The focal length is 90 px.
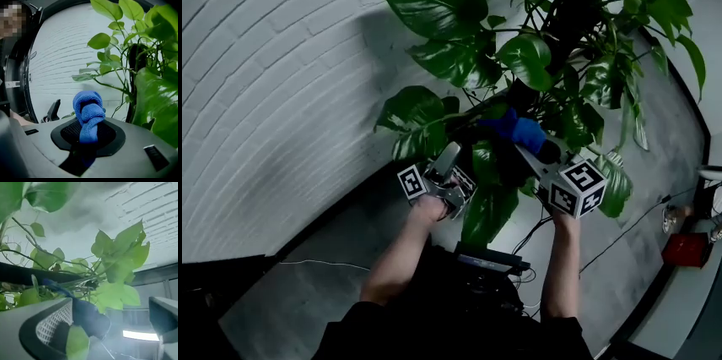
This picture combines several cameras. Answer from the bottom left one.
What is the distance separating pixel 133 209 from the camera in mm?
328

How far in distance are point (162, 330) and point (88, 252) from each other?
32.92 inches

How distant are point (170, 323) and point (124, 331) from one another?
9.435 ft

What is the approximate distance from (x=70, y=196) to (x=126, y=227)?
1.535 ft

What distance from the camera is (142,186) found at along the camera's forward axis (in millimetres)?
200

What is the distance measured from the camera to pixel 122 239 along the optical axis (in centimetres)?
32.2

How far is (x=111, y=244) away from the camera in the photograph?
37.2 cm

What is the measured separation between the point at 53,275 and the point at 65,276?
49mm

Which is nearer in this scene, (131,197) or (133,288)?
(131,197)

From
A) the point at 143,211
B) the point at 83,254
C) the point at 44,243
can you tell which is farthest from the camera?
the point at 83,254

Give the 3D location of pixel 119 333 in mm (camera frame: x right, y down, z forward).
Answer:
(866, 2113, 2484)

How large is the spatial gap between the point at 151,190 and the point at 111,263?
1.197 feet

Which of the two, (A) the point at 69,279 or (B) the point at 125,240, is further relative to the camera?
(A) the point at 69,279

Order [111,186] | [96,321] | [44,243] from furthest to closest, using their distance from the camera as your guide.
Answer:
[44,243] → [111,186] → [96,321]

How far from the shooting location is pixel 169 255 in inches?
37.52

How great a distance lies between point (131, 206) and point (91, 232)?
300mm

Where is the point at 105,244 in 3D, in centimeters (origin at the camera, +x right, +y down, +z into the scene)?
(7.6, -12.6, 40.1)

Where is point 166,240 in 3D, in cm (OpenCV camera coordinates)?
(71.3, -27.0, 57.0)

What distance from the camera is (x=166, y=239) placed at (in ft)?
1.802

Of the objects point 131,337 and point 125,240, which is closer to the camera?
point 125,240

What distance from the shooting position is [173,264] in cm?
147.7

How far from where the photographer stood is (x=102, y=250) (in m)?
0.430

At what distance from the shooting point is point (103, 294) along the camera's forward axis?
302 millimetres
